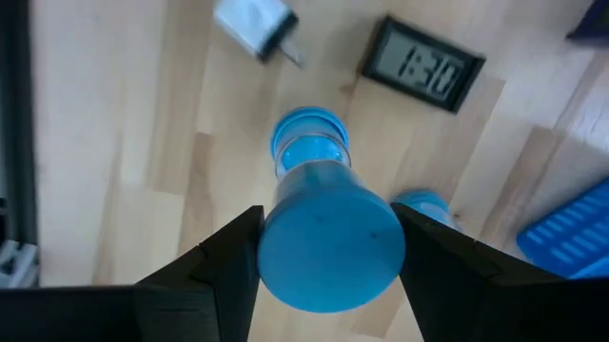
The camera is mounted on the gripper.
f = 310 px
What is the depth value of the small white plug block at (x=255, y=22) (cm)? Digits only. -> 15.1
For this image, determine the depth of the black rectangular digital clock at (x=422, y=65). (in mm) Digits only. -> 174
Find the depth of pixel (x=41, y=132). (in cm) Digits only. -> 19.2
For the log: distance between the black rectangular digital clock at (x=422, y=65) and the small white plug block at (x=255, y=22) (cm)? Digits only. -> 9.5
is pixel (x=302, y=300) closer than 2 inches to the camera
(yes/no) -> No.
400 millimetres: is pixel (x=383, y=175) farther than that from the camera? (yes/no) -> No.
